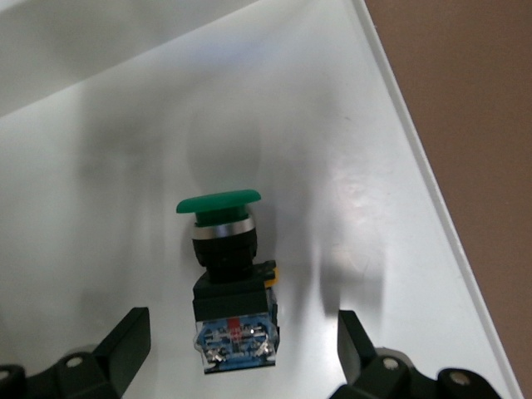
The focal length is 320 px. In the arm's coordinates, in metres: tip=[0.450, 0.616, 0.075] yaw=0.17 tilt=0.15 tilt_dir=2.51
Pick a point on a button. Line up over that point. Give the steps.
Button: pixel (227, 274)
Going straight down, the gripper lands at: (246, 317)
Error right in the image ~ -0.004 m
Error up in the image ~ 0.027 m
Image right, in the arm's axes = (cos(yaw), sin(yaw)) = (cos(0.17), sin(0.17)) = (0.986, 0.169)
Image up, in the arm's axes = (-sin(yaw), cos(yaw)) = (-0.169, 0.986)
Move = error right * image right + error up * image up = -0.004 * (0.986, 0.169) + 0.027 * (-0.169, 0.986) = (-0.009, 0.026) m
Goal = tip + move = (0.450, 0.616) + (-0.009, 0.026) = (0.441, 0.642) m
Length of the move = sqrt((-0.009)**2 + 0.026**2) = 0.028 m
Lined up to begin with (within 0.02 m)? 0.028 >= 0.02, so no
